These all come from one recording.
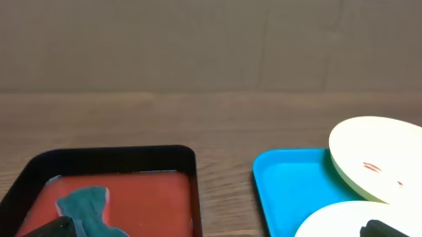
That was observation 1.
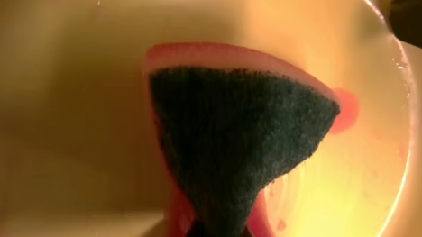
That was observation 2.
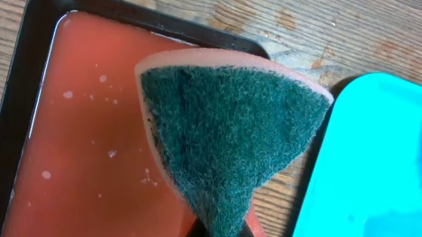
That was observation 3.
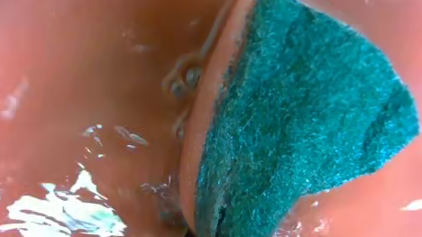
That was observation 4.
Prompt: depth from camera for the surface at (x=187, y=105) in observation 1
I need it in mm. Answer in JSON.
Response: {"estimate_mm": 565}

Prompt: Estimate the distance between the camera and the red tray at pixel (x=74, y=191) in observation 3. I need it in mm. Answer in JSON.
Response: {"estimate_mm": 253}

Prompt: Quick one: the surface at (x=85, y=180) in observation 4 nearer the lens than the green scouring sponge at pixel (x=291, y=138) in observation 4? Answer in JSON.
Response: {"estimate": false}

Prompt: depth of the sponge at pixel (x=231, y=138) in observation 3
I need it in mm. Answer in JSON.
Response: {"estimate_mm": 85}

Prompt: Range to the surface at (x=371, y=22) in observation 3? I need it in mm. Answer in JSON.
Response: {"estimate_mm": 290}

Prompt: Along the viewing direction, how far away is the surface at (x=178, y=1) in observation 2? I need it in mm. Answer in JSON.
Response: {"estimate_mm": 85}

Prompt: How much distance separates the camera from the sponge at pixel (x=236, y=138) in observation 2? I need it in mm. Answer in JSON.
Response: {"estimate_mm": 69}

